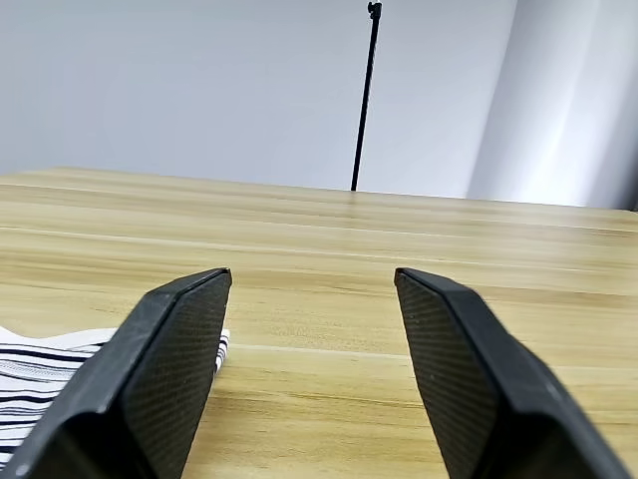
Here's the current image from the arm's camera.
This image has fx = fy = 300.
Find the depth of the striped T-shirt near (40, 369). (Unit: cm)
Looks like 17.5 cm.
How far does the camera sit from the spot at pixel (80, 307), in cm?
Roughly 24.7 cm.
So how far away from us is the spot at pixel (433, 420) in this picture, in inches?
Somewhere near 3.0 in.
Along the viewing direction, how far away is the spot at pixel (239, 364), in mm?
200 mm, roughly.
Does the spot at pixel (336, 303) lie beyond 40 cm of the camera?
nope
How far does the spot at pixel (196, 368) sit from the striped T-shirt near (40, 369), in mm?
Around 172 mm.
